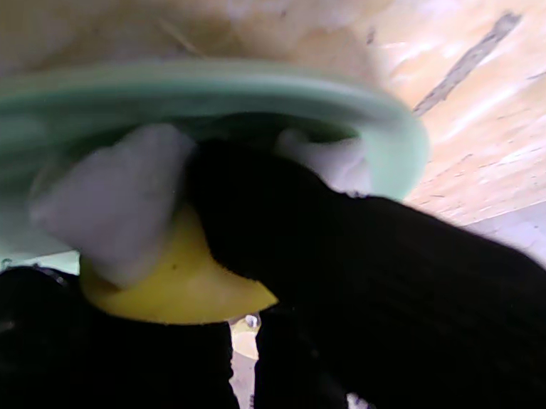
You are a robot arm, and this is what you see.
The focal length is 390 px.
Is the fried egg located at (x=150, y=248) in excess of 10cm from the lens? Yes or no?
No
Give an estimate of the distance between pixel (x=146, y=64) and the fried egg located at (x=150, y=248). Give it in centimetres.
3.4cm
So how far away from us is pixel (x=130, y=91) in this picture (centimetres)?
6.4cm
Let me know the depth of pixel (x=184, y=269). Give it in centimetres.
7.9cm
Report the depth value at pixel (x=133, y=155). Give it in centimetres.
7.0cm
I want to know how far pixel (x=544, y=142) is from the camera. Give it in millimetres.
239mm
